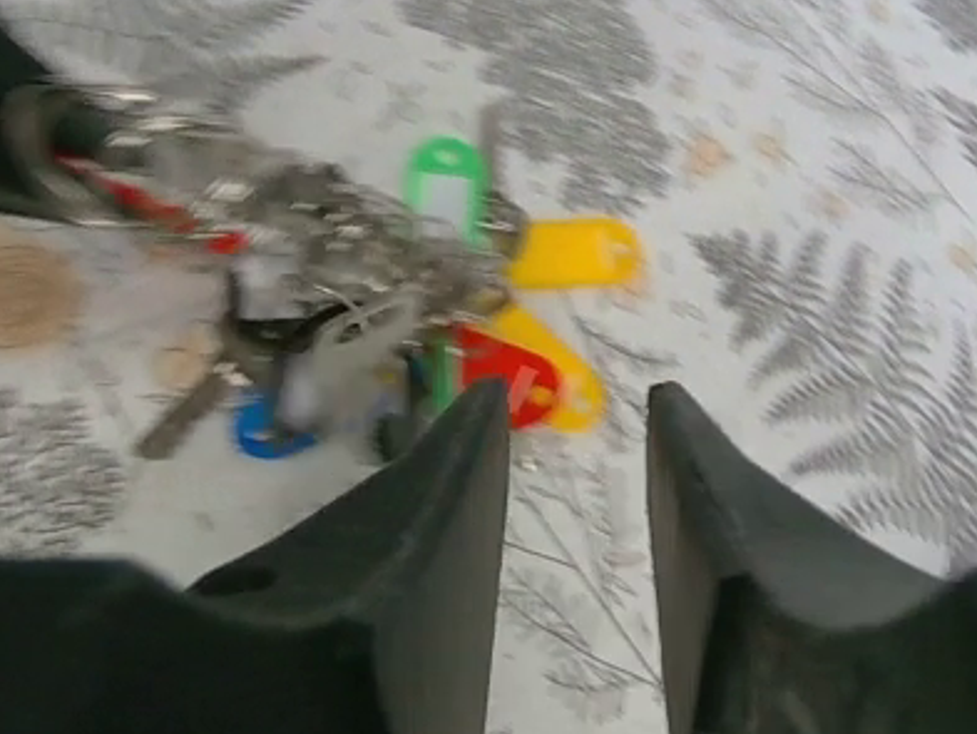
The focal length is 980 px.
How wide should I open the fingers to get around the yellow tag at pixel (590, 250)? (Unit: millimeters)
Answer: 21 mm
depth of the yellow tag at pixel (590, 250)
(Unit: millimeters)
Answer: 300 mm
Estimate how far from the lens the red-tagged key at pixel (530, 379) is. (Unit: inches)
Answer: 10.3 in
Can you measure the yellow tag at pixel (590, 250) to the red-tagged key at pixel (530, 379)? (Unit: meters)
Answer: 0.055 m
